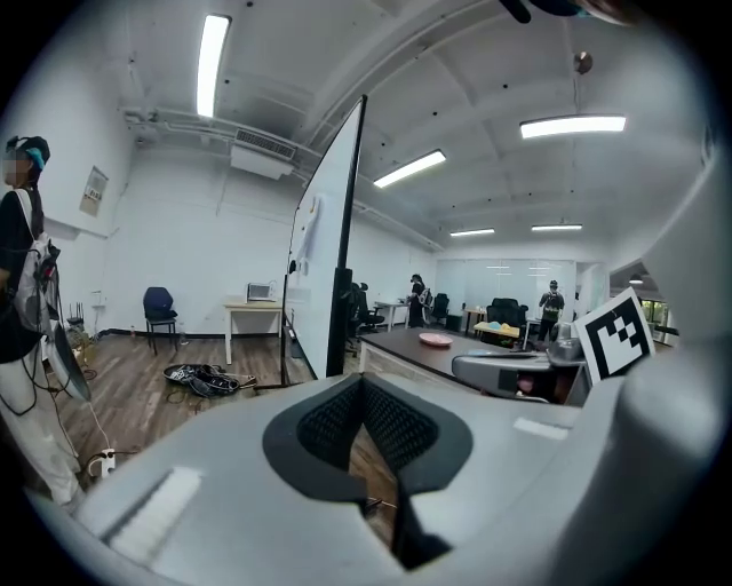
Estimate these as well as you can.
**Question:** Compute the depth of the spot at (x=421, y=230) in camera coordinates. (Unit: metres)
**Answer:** 5.17 meters.

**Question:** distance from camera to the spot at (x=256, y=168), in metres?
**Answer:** 2.12 meters.

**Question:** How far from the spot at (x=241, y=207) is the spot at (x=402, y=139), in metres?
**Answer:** 2.85 meters.

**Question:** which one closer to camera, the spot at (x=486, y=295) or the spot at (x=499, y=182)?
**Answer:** The spot at (x=499, y=182).

